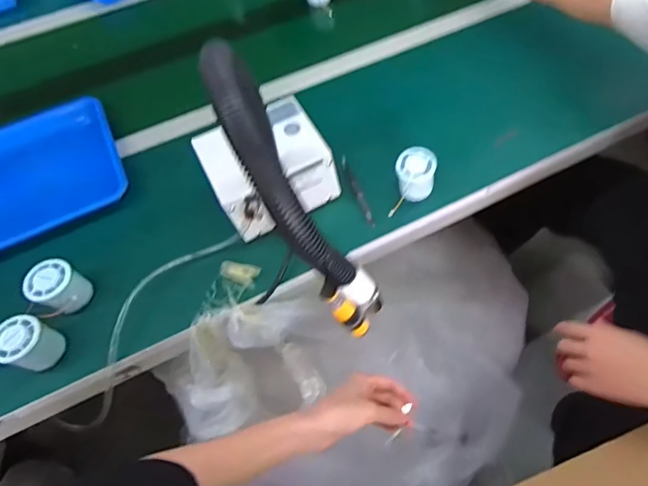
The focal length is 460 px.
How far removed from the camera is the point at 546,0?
0.728 meters

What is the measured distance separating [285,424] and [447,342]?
49.3 centimetres

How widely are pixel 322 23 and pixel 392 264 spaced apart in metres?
0.547

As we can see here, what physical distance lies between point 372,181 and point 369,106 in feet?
0.468

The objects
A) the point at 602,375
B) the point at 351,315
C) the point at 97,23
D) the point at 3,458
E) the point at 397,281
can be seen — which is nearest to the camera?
the point at 351,315

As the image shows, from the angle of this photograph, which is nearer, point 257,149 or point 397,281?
point 257,149

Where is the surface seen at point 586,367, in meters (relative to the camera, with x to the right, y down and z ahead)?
(0.315, 0.150, 0.510)

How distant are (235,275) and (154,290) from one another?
0.349 ft

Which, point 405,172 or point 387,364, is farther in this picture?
point 387,364

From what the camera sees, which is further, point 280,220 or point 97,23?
point 97,23

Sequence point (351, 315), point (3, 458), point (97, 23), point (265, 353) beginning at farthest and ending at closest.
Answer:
point (3, 458) → point (97, 23) → point (265, 353) → point (351, 315)

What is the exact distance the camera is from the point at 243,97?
1.132 feet

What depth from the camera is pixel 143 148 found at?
0.883 metres

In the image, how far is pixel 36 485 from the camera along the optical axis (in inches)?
51.89

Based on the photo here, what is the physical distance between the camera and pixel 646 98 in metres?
0.660

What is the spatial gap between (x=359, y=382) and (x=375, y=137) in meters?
0.389

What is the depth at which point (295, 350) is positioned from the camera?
69.0 cm

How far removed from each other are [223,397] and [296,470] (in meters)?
0.691

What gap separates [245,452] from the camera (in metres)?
0.470

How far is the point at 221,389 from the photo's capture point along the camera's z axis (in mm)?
679

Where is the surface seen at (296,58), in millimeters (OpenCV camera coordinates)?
(-54, -404, 1016)

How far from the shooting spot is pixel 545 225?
3.535 ft

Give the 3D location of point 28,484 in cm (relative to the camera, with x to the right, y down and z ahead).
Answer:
(-72.6, 60.4, 131.1)
